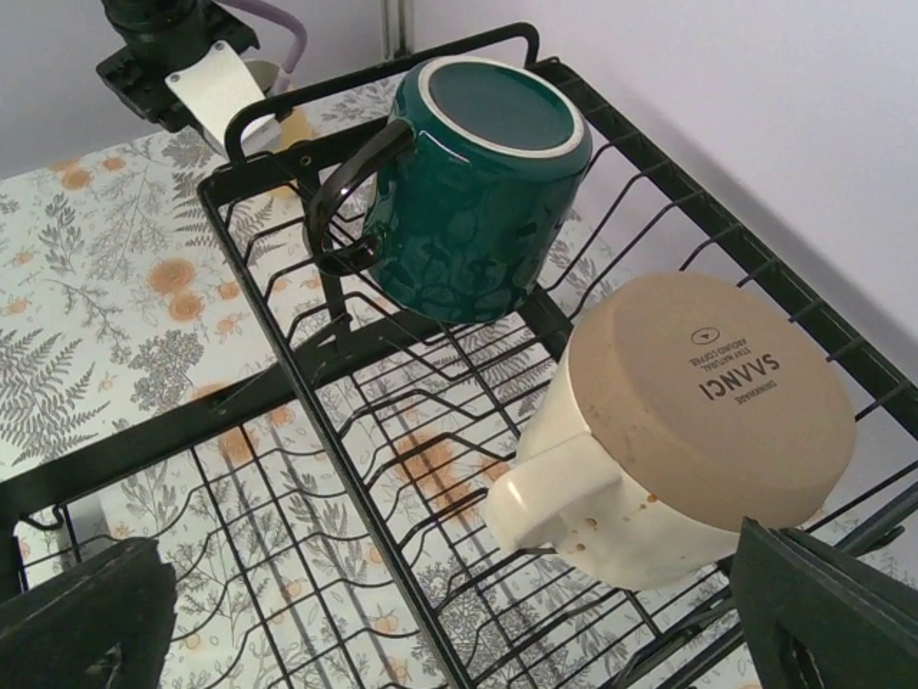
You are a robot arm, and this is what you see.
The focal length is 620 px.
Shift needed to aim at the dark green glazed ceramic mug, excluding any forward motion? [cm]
right 0.1, then up 3.9
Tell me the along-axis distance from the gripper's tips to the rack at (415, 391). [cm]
36.5
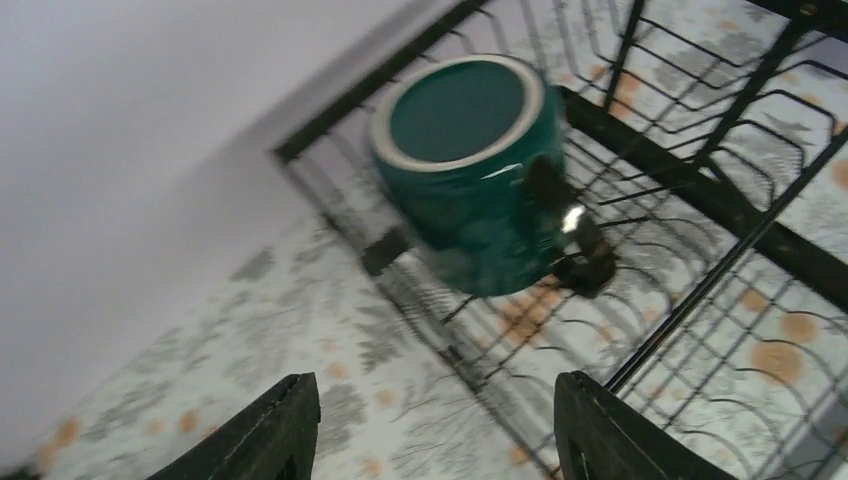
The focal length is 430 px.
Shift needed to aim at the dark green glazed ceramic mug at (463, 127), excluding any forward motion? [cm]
right 1.2, then up 3.9
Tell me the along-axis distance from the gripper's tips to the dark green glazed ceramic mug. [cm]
10.2
